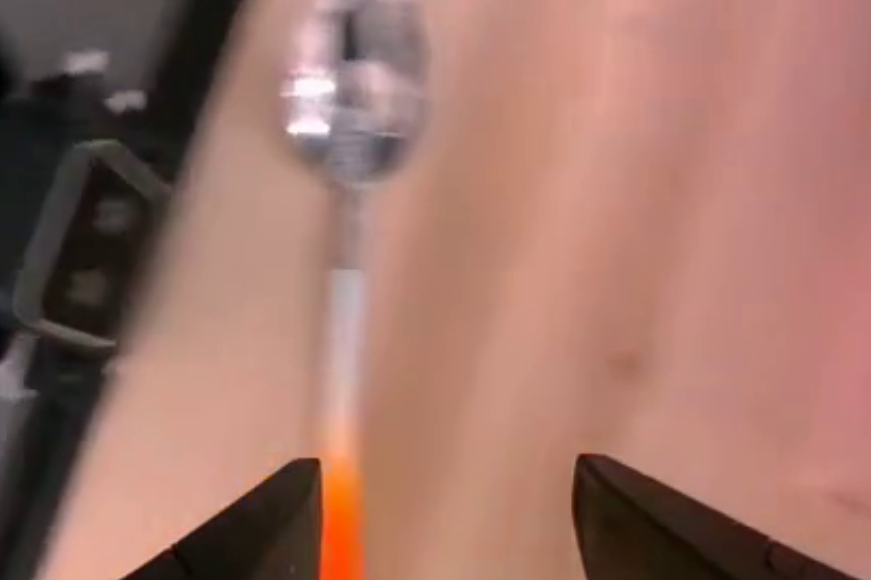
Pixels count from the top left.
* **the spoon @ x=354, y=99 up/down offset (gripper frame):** 6.0 centimetres up
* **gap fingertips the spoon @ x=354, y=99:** 13.5 centimetres
